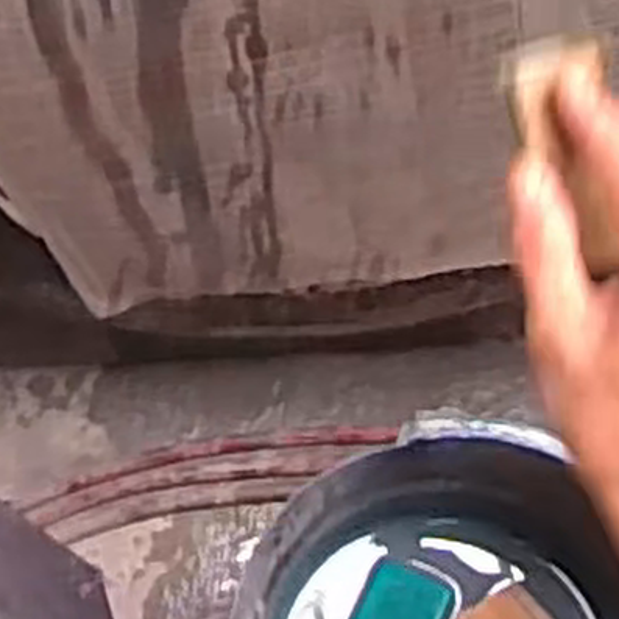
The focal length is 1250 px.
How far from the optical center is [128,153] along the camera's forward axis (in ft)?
2.347

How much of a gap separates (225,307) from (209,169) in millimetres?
205

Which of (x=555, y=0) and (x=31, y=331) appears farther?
(x=31, y=331)

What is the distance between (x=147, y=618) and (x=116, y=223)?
0.324m

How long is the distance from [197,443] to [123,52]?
431 mm

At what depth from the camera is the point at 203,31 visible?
0.602 meters

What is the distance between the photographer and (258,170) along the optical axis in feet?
2.453

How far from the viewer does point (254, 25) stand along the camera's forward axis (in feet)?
2.005

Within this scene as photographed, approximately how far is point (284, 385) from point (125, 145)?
36.2cm

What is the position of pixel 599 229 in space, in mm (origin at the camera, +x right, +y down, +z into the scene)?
(110, -30, 479)

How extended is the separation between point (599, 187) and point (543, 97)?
4.4 cm

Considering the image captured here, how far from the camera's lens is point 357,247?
0.851 m

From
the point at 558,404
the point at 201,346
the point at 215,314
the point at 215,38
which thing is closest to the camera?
the point at 558,404

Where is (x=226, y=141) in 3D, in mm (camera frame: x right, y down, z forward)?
(-47, -96, 705)

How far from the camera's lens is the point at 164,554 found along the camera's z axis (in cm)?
96.2

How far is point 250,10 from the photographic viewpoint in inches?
23.29

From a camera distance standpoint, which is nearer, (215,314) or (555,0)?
(555,0)

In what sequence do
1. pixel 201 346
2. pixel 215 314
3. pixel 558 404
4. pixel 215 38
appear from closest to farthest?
1. pixel 558 404
2. pixel 215 38
3. pixel 215 314
4. pixel 201 346

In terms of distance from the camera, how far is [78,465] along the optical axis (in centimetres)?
98.5

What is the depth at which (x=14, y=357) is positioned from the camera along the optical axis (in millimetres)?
1022

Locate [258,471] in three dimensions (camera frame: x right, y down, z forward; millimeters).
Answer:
(-40, 125, 970)

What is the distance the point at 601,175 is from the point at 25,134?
34.2cm

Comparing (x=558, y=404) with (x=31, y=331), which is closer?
(x=558, y=404)
